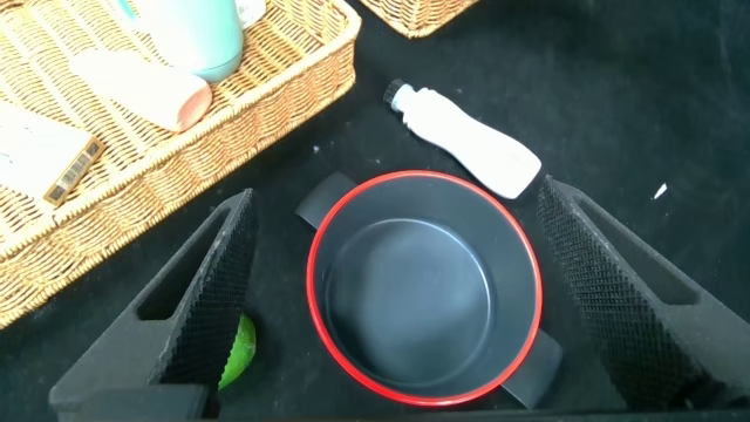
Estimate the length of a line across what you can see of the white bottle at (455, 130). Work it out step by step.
Real span ~ 15.0 cm
Edges: (390, 84), (528, 183)
Span in pixels = sqrt((528 - 390)**2 + (183 - 84)**2) = 170 px
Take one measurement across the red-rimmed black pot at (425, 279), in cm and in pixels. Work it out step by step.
Real span ~ 14.3 cm
Edges: (307, 295), (541, 286)
Span in pixels = sqrt((541 - 307)**2 + (295 - 286)**2) = 234 px
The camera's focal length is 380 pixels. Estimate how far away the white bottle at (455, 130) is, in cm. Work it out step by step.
Distance = focal length * real span / span in pixels = 380 * 15.0 / 170 = 33.5 cm
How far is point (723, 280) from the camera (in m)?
0.317
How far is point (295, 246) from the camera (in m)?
0.305
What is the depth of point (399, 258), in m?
0.306
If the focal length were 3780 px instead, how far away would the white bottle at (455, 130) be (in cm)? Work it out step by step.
Distance = focal length * real span / span in pixels = 3780 * 15.0 / 170 = 333.5 cm
